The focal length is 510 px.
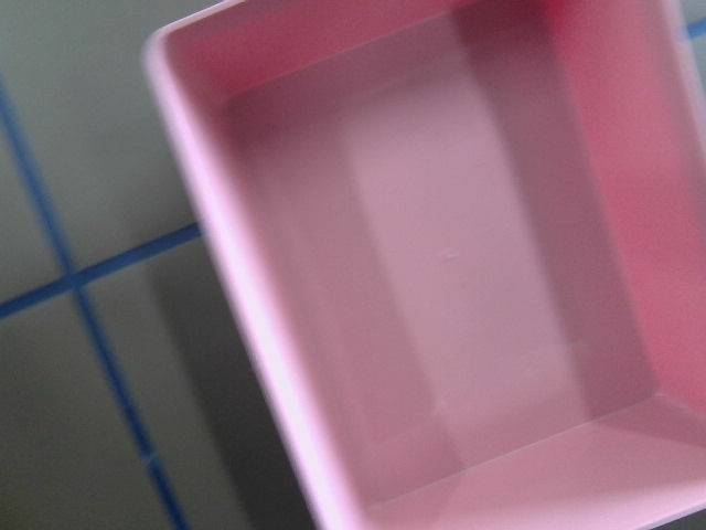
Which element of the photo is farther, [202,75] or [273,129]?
[273,129]

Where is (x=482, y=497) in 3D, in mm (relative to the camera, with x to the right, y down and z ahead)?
(85, 151, 338)

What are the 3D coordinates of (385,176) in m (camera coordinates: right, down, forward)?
(0.022, -0.062, 0.346)

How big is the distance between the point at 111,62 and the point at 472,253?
0.273 m

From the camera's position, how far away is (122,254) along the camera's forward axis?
35.3 cm

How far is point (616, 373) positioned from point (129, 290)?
1.128 feet

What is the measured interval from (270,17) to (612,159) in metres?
0.224

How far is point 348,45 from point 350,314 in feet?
0.581

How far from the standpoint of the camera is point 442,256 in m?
0.352

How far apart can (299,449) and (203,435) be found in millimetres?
133

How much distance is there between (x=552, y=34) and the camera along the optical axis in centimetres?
33.8

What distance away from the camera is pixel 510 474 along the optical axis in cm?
34.9

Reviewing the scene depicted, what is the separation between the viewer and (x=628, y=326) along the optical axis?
355 mm

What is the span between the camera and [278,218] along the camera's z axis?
0.347 m

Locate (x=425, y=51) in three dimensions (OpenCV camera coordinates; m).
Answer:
(0.047, -0.143, 0.339)

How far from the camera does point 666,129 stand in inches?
10.65

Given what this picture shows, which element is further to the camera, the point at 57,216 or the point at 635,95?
the point at 57,216

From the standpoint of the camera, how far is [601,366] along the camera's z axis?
359mm

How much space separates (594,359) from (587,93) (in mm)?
179

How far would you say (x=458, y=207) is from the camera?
348 mm

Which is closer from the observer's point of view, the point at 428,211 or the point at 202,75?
the point at 202,75
